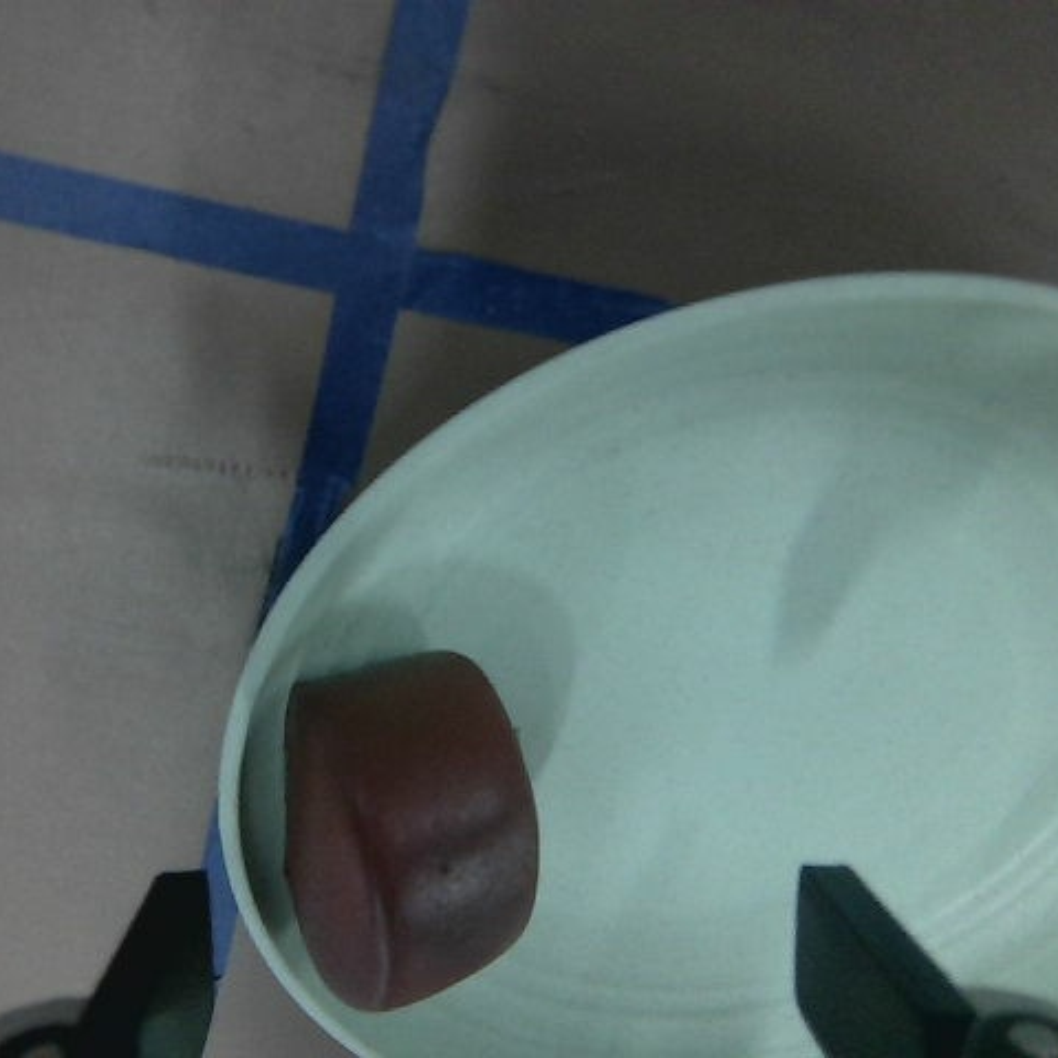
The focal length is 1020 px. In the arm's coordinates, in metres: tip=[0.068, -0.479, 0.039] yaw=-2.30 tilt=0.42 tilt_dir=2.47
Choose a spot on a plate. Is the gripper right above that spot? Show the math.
Plate: pixel (772, 556)
Spot straight below the gripper: (492, 863)
Error right in the picture ≈ 0.052 m
Error up in the picture ≈ 0.037 m
Picture right, in the arm's axes = (cos(yaw), sin(yaw)) = (cos(-2.30), sin(-2.30)) = (-0.666, -0.746)
Picture up, in the arm's axes = (-sin(yaw), cos(yaw)) = (0.746, -0.666)
Move = error right × picture right + error up × picture up = 0.052 × (-0.666, -0.746) + 0.037 × (0.746, -0.666) = (-0.007, -0.063) m
New position = tip + move = (0.068, -0.479) + (-0.007, -0.063) = (0.061, -0.542) m
Distance to move = √((-0.007)² + (-0.063)²) = 0.063 m
Lined up (within 0.02 m)? 0.063 ≥ 0.02, so no
